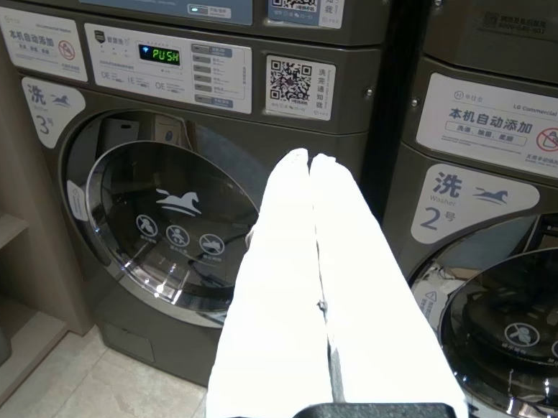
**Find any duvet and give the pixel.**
not in the image

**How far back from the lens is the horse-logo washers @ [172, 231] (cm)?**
98.0 cm

